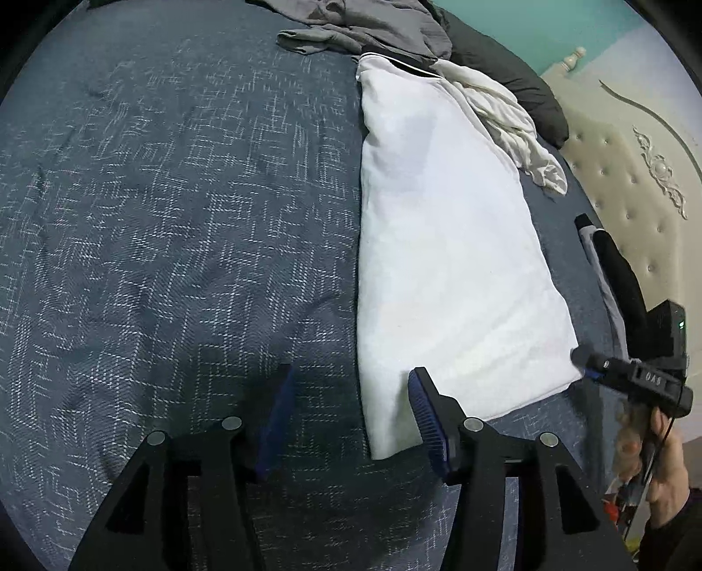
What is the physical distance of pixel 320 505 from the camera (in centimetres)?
9.0

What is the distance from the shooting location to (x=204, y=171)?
118 mm

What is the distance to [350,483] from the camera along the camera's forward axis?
0.100 m

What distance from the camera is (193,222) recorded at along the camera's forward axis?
11.2cm

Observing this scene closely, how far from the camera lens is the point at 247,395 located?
0.326 feet

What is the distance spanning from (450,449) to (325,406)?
0.199 ft

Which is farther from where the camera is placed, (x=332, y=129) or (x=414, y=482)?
(x=332, y=129)

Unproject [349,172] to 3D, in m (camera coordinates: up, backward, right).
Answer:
(0.081, -0.163, -0.001)

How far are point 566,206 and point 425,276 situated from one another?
2.093 ft

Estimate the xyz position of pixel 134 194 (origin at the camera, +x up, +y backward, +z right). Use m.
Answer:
(0.053, -0.097, -0.111)

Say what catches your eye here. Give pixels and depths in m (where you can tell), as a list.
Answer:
- dark pillow (504, 74)
- bed (175, 219): 0.107 m
- tufted headboard (632, 185)
- crumpled white garment (504, 114): 0.333 m

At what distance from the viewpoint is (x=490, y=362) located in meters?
0.149

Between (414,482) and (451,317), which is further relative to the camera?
(451,317)

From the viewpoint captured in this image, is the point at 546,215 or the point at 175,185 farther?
the point at 546,215

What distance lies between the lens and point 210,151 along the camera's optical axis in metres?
0.122

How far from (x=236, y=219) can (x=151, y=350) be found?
75 mm

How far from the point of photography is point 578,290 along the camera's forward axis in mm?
310

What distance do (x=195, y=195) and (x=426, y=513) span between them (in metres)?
0.204
